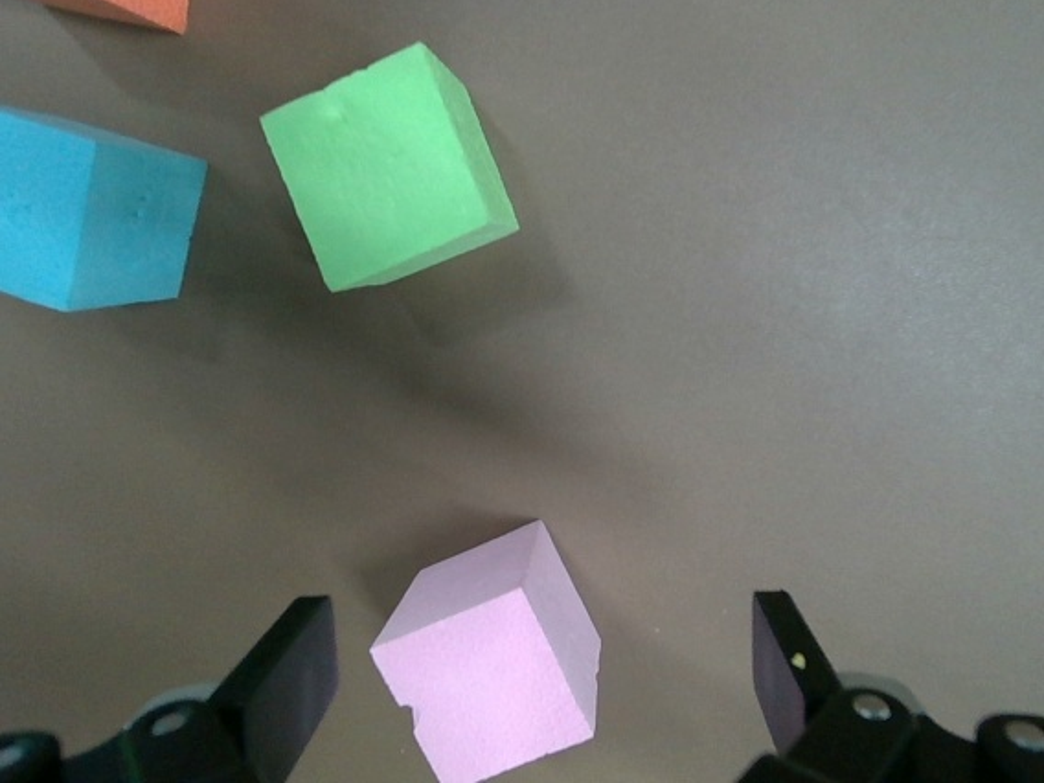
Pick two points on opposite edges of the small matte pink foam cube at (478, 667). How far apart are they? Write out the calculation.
Real size ~ 7.9 cm
Endpoints: (398, 705), (588, 616)
Apparent size = sqrt((588 - 398)**2 + (705 - 616)**2) = 210 px
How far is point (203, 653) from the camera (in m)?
0.313
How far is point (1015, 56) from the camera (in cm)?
26.0
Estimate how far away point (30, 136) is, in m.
0.225
